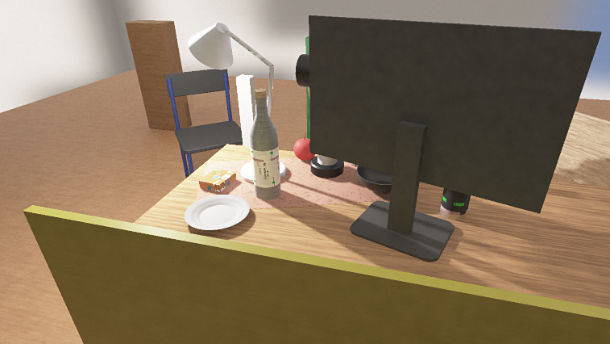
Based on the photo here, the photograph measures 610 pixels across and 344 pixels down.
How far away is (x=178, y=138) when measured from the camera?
2.568 meters

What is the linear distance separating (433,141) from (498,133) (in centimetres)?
12.4

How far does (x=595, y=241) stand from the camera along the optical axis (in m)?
0.866

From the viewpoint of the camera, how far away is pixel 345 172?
3.924 feet

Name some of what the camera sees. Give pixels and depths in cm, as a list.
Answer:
- bottle (264, 151): 98.9 cm
- monitor (443, 113): 74.9 cm
- plate (217, 211): 100.2 cm
- box (217, 180): 111.2 cm

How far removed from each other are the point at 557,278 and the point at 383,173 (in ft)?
1.725

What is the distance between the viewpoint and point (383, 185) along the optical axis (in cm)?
101.5

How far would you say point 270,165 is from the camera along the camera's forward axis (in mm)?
1011

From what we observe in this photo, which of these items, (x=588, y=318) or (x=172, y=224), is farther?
(x=172, y=224)

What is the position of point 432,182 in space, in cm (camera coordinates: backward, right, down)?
(-82.2, 28.1, 2.2)

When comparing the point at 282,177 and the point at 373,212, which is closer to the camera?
the point at 373,212

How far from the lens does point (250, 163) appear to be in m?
1.224

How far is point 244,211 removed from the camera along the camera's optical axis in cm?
98.2

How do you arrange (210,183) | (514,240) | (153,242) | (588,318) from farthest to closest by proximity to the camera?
(210,183) > (514,240) > (153,242) > (588,318)

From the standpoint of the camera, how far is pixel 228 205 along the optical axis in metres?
1.028

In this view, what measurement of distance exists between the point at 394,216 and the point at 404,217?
2.4cm

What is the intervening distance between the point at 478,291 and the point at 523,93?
0.368m

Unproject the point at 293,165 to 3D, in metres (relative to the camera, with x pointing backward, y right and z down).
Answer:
(-1.243, -0.037, -0.020)
